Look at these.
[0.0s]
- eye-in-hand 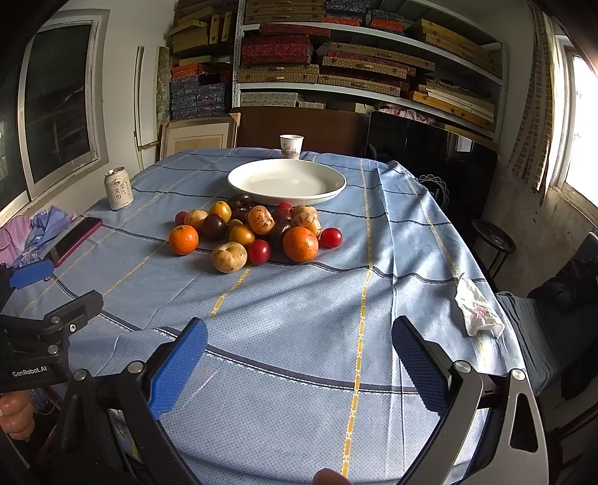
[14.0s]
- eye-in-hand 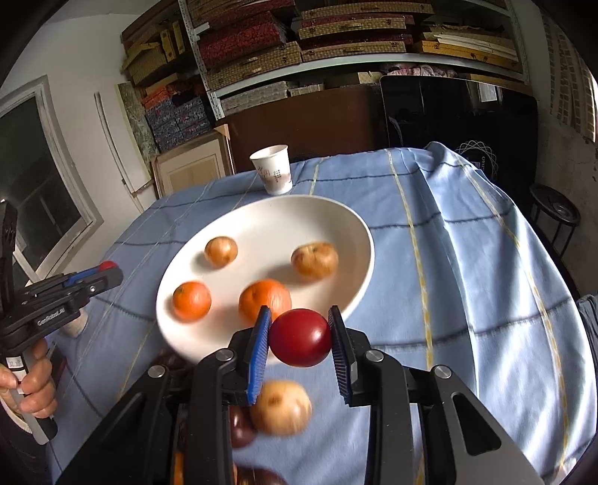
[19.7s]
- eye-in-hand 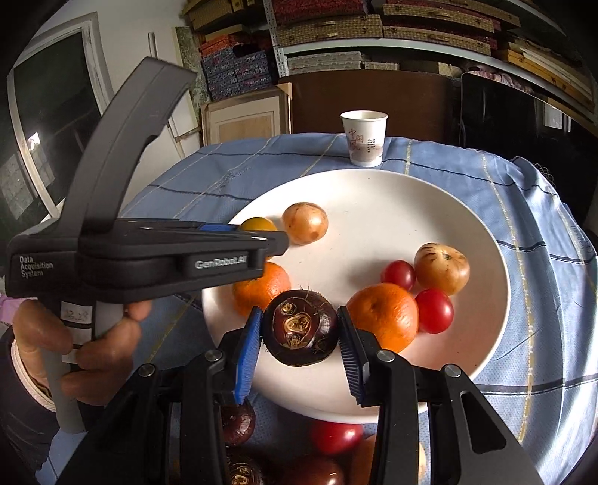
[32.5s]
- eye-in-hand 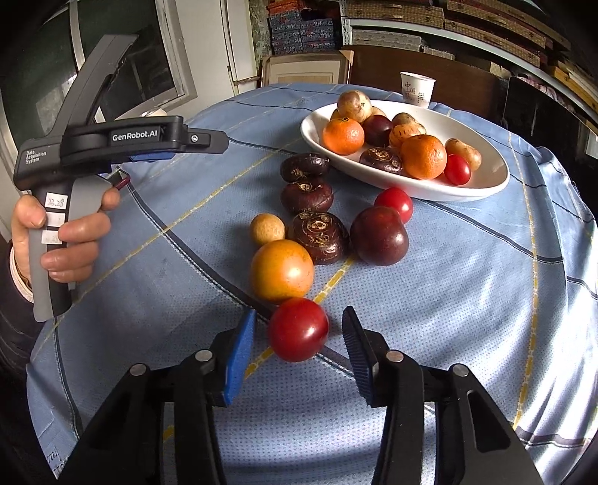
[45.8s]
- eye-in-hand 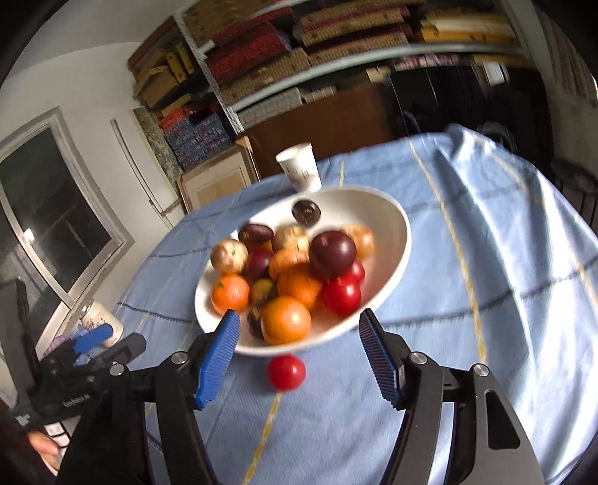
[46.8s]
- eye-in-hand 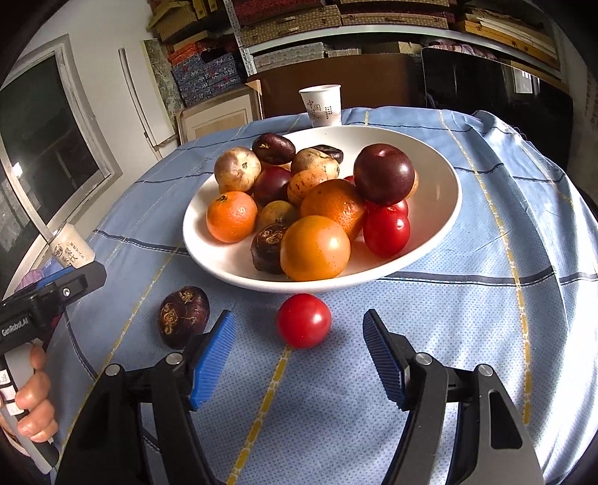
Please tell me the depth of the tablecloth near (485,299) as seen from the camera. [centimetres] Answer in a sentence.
The camera sees the tablecloth near (485,299) at a depth of 11.6 centimetres.
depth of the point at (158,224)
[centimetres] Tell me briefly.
The point at (158,224) sits 27.5 centimetres from the camera.
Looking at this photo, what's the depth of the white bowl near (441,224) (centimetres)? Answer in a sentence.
The white bowl near (441,224) has a depth from the camera of 12.3 centimetres.
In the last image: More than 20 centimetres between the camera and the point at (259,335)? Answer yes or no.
no
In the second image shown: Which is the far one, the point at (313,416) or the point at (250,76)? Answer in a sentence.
Of the point at (313,416) and the point at (250,76), the more distant from the viewpoint is the point at (250,76).
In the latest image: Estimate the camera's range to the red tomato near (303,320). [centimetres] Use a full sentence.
The camera's distance to the red tomato near (303,320) comes out to 11.5 centimetres.
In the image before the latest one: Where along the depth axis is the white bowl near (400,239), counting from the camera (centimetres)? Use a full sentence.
The camera's distance to the white bowl near (400,239) comes out to 20.1 centimetres.
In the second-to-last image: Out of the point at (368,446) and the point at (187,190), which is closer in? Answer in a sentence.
In the depth comparison of the point at (368,446) and the point at (187,190), the closer one is the point at (368,446).
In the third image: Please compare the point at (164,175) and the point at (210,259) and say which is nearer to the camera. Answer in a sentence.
When the point at (164,175) and the point at (210,259) are compared by distance to the camera, the closer is the point at (210,259).
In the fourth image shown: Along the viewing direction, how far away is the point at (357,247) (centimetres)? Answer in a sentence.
The point at (357,247) has a depth from the camera of 14.1 centimetres.
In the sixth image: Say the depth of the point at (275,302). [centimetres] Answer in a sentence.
From the lens, the point at (275,302) is about 15.5 centimetres away.
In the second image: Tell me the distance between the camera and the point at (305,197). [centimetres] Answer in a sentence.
Measured from the camera, the point at (305,197) is 31.8 centimetres away.
